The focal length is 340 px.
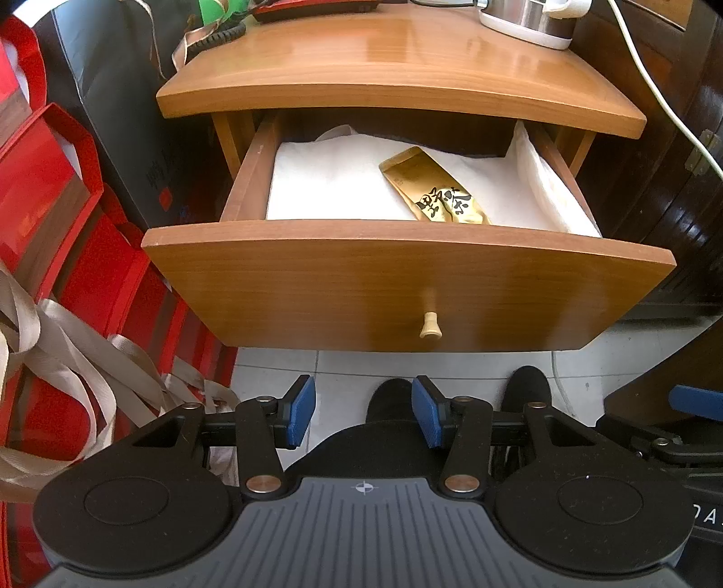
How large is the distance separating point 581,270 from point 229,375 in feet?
1.824

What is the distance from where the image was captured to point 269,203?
31.2cm

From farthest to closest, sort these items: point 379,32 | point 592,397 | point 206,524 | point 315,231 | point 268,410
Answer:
point 592,397 → point 379,32 → point 315,231 → point 268,410 → point 206,524

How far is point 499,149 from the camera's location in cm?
37.6

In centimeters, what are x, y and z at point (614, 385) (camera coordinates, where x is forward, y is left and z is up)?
(54.6, -52.1, -16.5)

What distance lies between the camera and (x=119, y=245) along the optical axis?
28.8cm

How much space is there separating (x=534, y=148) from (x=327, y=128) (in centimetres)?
23.8

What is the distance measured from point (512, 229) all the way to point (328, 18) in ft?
1.203

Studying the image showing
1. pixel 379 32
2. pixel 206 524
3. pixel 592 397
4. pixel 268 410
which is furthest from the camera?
pixel 592 397

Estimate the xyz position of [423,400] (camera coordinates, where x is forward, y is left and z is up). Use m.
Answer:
(0.111, -0.020, -0.032)

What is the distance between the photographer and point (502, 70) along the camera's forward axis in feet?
0.726

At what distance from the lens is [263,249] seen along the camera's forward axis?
180mm

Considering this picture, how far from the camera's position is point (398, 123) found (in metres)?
0.357

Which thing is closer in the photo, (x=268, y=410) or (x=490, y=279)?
(x=268, y=410)

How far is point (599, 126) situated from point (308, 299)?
30.1cm

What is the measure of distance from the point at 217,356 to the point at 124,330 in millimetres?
242

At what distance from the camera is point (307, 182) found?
323mm

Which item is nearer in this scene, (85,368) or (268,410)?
(268,410)

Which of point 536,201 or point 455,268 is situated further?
point 536,201

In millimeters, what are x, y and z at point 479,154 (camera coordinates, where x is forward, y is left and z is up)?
(386, -149, 195)

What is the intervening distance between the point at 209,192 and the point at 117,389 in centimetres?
29.4

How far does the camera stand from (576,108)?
209 millimetres

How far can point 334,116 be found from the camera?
0.348 m
